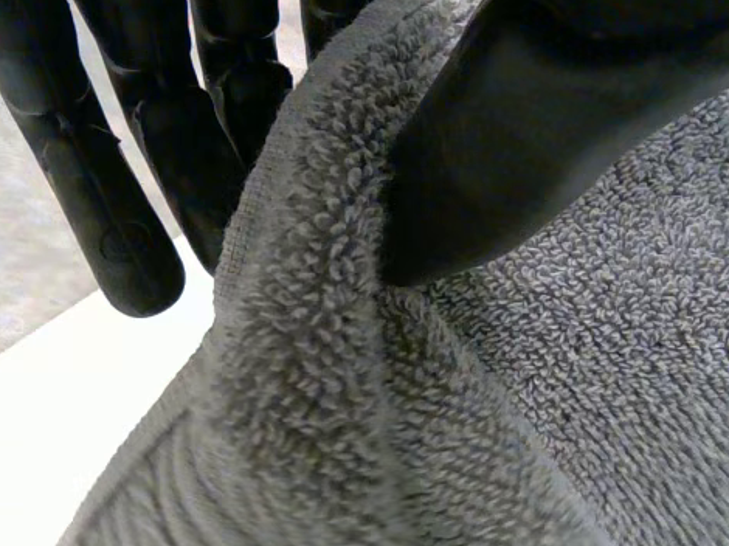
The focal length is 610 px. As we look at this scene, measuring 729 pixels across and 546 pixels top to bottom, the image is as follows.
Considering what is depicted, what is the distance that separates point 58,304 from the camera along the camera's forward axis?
622 mm

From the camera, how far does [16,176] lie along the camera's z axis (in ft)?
1.890

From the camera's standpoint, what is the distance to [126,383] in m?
0.476

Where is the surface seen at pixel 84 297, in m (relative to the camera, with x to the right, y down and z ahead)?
(-0.303, 0.026, 0.639)

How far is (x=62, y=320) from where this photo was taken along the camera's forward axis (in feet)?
2.007

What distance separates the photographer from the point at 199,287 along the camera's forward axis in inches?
22.55

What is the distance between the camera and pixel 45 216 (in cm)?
59.9

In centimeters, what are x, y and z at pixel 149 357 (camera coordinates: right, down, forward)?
(-18.0, 7.1, 49.7)

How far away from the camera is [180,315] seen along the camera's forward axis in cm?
53.7

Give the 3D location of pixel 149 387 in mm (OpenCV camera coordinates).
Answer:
(-170, 90, 466)

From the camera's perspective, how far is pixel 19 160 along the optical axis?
575 millimetres

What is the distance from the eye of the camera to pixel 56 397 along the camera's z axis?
0.488 meters
